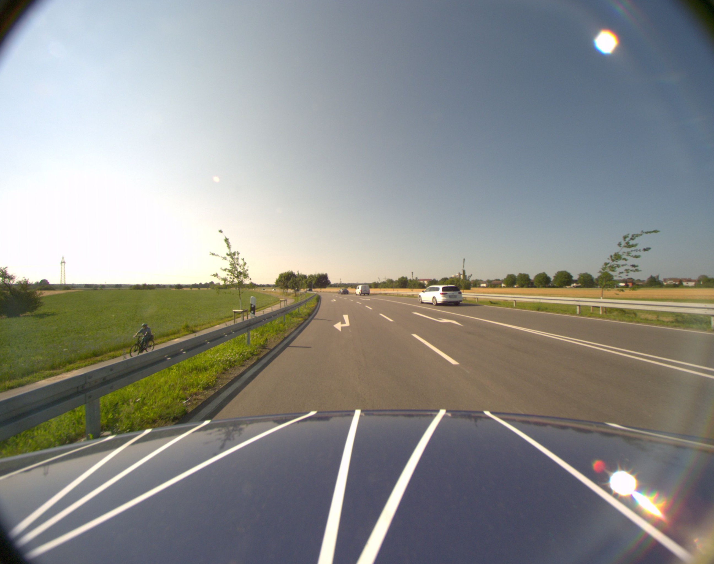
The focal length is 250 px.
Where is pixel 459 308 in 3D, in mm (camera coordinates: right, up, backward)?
(6754, -1535, -16684)

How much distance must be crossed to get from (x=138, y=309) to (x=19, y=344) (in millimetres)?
29892

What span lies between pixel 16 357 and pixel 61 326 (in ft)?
43.9

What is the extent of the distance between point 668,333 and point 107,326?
35.8 meters

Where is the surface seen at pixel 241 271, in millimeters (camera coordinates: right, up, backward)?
(-6551, 743, -14125)

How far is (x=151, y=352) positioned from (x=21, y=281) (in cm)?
3892

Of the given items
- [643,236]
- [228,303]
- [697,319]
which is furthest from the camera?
[228,303]

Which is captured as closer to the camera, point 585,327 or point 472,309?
point 585,327

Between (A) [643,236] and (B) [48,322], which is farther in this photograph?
(B) [48,322]

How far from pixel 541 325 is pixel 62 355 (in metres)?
22.3

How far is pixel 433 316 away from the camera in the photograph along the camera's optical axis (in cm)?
1292

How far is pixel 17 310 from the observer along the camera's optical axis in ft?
106

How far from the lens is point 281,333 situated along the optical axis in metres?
8.93

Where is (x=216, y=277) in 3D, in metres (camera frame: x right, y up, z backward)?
(-7.58, 0.38, -13.35)

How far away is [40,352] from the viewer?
1313cm

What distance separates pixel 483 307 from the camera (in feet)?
55.1

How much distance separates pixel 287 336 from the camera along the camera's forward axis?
8587 millimetres

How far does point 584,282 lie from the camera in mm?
14890

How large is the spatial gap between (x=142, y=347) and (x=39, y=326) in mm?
20346

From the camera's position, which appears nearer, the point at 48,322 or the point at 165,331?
the point at 165,331

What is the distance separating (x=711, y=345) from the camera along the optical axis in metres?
6.06

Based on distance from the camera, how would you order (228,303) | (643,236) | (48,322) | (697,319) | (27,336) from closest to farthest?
(697,319)
(643,236)
(27,336)
(48,322)
(228,303)

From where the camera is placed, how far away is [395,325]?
10215mm
